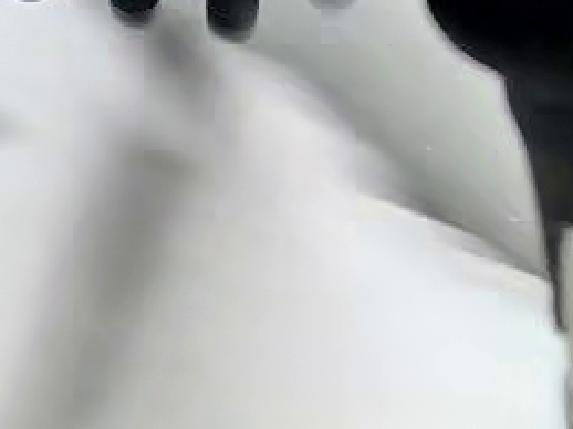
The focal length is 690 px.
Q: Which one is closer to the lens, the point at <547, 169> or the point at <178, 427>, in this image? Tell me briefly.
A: Should be the point at <547, 169>.
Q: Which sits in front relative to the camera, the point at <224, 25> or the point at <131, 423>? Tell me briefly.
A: Closer: the point at <224, 25>
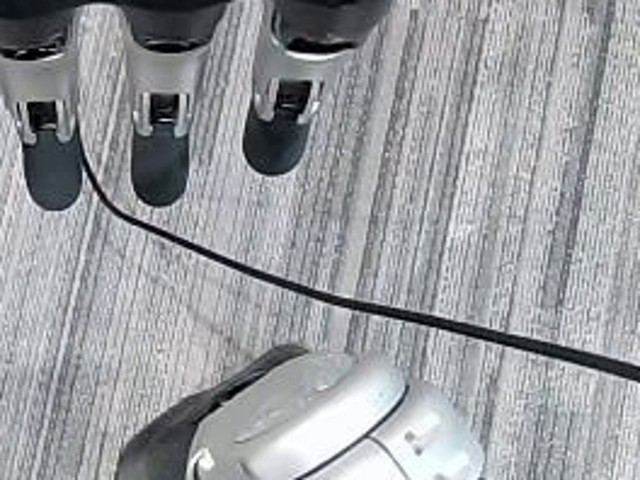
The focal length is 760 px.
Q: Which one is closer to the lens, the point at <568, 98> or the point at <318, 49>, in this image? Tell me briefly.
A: Should be the point at <318, 49>.
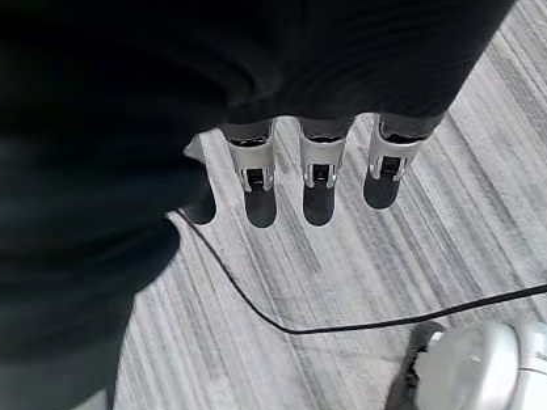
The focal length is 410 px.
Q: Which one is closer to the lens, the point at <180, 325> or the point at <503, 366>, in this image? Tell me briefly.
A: Should be the point at <503, 366>.
